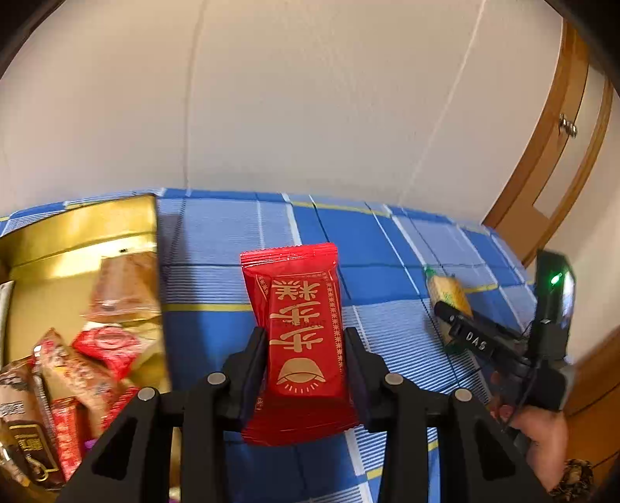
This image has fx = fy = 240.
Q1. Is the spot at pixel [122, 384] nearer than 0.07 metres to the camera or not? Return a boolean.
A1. false

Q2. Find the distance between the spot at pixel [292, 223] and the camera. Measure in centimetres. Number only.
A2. 29.0

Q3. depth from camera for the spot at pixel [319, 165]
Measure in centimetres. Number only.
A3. 35.8

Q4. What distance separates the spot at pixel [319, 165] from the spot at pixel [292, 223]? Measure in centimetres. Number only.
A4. 12.8

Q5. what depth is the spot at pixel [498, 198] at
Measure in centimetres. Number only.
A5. 53.3

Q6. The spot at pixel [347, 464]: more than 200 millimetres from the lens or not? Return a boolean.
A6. false

